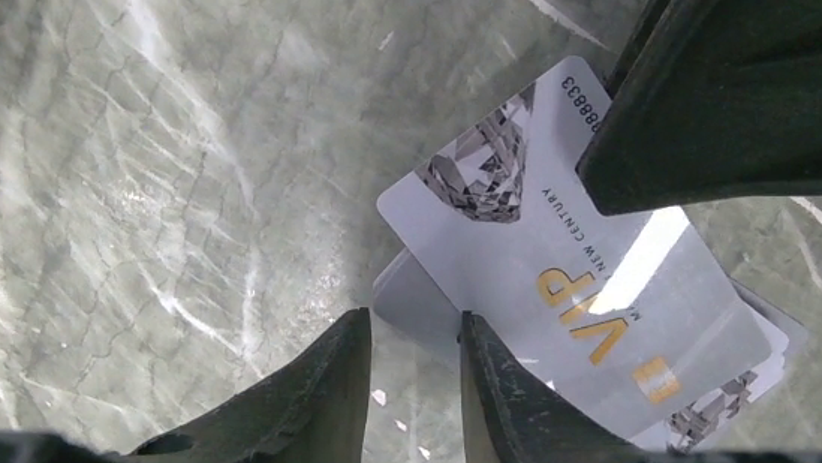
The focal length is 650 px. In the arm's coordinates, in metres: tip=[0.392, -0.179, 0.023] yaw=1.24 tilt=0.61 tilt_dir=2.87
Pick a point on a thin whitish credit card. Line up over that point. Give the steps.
Thin whitish credit card: at (604, 297)
Where the gripper would land: (417, 315)
Gap right in the picture ~ 0.045 m
Gap up in the picture ~ 0.006 m
Picture right, in the arm's axes = (cos(yaw), sin(yaw)) = (cos(1.24), sin(1.24)) = (0.325, 0.946)
Picture up, in the arm's axes = (-sin(yaw), cos(yaw)) = (-0.946, 0.325)
Move = gap right * picture right + gap up * picture up = 0.045 * (0.325, 0.946) + 0.006 * (-0.946, 0.325) = (0.009, 0.045) m
Target = tip + move = (0.392, -0.179) + (0.009, 0.045) = (0.401, -0.134) m
Length of the move = sqrt(0.009**2 + 0.045**2) = 0.046 m
Lined up before the move (within 0.02 m)? 0.046 >= 0.02, so no
